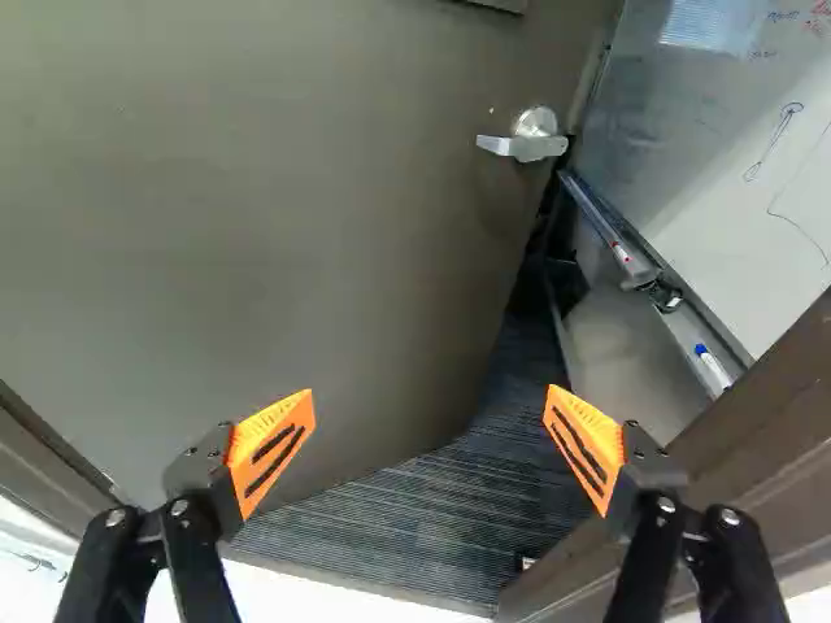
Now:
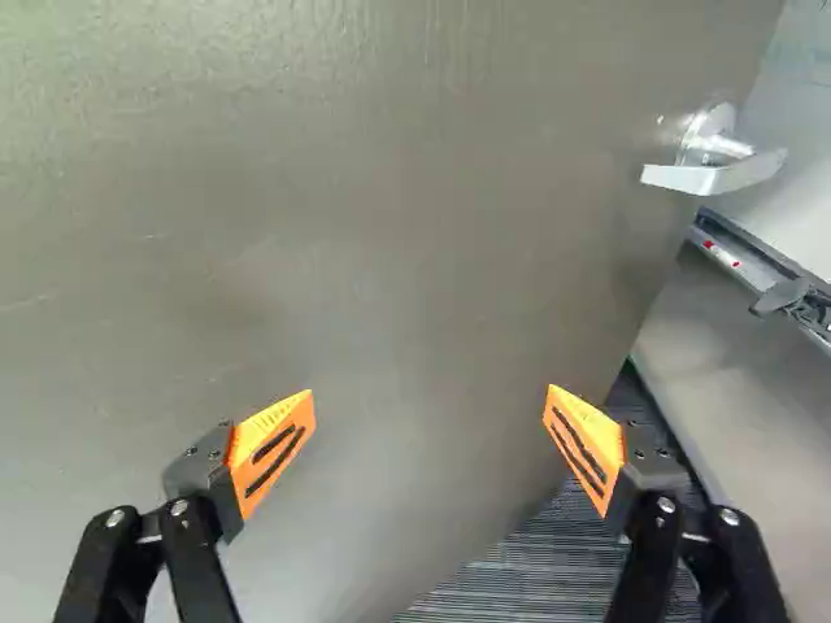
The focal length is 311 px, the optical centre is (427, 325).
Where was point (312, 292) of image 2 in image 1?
[269, 154]
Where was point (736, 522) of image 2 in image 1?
on the gripper
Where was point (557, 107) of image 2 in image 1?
[414, 86]
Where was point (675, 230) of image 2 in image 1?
[531, 195]
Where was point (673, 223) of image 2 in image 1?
[527, 189]
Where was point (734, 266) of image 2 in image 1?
[627, 261]
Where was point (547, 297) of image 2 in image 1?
[426, 213]
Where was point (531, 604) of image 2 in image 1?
[425, 505]
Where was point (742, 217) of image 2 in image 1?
[646, 226]
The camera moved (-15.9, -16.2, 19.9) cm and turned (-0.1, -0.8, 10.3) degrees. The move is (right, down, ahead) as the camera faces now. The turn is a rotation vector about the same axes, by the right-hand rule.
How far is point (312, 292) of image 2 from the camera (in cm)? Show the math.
Match in image 1: (269, 154)
Lens distortion: small
Corrected for the turn = (269, 154) rotated by (0.1, 0.8, -10.3) degrees = (246, 185)
Parallax in y = 185 - 292 = -107 px
Pixels from centre = 185 - 325 = -140 px
Depth = (focal length * move down - pixels from centre * move ahead) / parallax = (311 * (-16.2) - (-140) * 19.9) / (-107) = (-5038.2 - (-2786)) / (-107) = -2252.2 / (-107) = 21.0 cm
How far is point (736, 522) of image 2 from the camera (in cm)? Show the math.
Match in image 1: it moves with the camera, so can't triangulate
Depth ~ 9.6 cm
